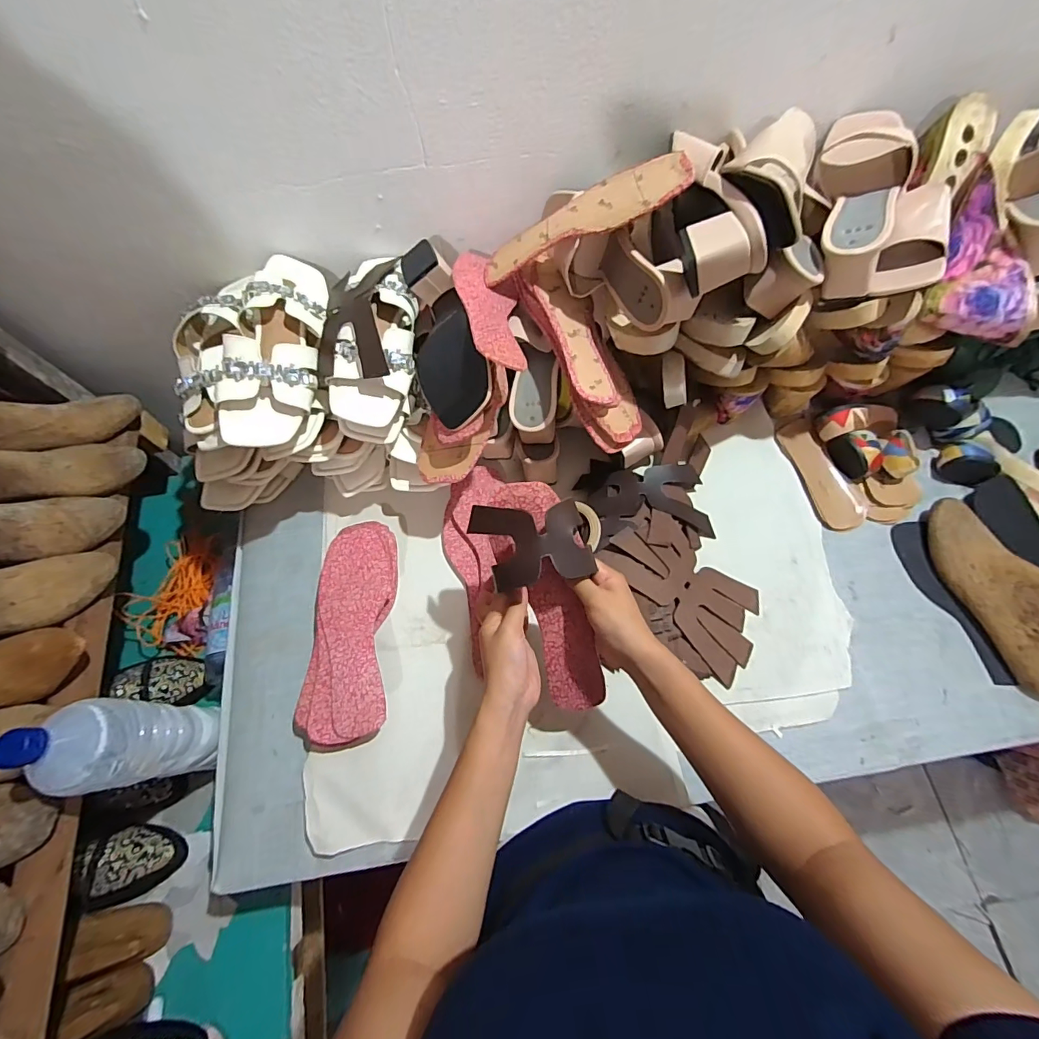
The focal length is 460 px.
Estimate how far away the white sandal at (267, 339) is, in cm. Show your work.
Endpoints: (279, 254), (263, 450)
Physical size ≈ 22.2 cm
Apparent size = √((279 − 263)² + (450 − 254)²) = 197 px
Depth = focal length × physical size / apparent size = 460 × 22.2 / 197 = 51.8 cm
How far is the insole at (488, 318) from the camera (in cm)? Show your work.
Endpoints: (472, 252), (514, 371)
Physical size ≈ 14.3 cm
Apparent size = √((514 − 472)² + (371 − 252)²) = 126 px
Depth = focal length × physical size / apparent size = 460 × 14.3 / 126 = 52.2 cm
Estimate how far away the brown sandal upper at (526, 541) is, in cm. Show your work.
Endpoints: (468, 533), (599, 533)
Physical size ≈ 12.0 cm
Apparent size = 599 − 468 = 131 px
Depth = focal length × physical size / apparent size = 460 × 12.0 / 131 = 42.1 cm
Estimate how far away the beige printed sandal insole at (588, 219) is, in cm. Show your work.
Endpoints: (486, 271), (692, 166)
Physical size ≈ 24.8 cm
Apparent size = √((692 − 486)² + (271 − 166)²) = 231 px
Depth = focal length × physical size / apparent size = 460 × 24.8 / 231 = 49.4 cm
